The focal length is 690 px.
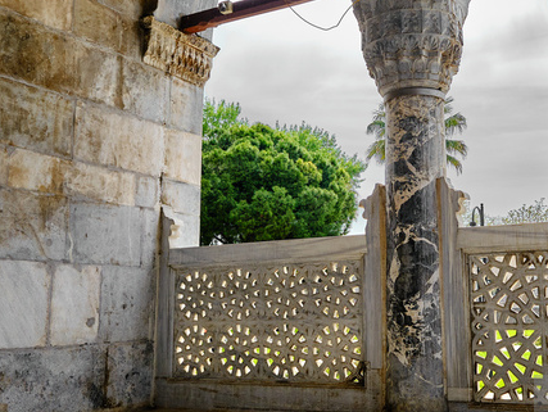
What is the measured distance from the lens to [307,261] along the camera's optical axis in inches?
206

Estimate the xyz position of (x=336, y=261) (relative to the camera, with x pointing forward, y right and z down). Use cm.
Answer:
(517, 48, 42)

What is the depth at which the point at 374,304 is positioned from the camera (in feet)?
16.2

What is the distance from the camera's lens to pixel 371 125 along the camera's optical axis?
31938 mm

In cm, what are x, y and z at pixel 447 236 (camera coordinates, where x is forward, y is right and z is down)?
(477, 122, 22)

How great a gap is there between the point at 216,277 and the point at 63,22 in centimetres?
233

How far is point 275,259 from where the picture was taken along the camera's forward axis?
5.38m

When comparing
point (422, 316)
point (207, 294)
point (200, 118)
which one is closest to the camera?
point (422, 316)

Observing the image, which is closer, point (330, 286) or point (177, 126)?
point (330, 286)

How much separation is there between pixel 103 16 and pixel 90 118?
913 millimetres

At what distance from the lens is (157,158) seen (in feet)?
20.1

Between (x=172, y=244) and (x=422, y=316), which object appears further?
(x=172, y=244)

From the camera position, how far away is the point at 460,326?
4.62m

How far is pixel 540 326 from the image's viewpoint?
4274 mm

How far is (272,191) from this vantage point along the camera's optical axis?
22923 mm

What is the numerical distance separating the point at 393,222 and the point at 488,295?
0.84 m

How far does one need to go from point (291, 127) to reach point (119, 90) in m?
22.5

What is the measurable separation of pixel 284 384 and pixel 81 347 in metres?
1.55

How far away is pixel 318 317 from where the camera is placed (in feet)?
16.9

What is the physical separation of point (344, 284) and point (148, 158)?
2.11 meters

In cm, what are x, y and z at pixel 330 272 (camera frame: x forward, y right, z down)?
(519, 43, 50)

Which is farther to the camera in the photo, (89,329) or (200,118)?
(200,118)

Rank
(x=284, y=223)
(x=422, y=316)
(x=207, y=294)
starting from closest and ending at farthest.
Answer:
1. (x=422, y=316)
2. (x=207, y=294)
3. (x=284, y=223)
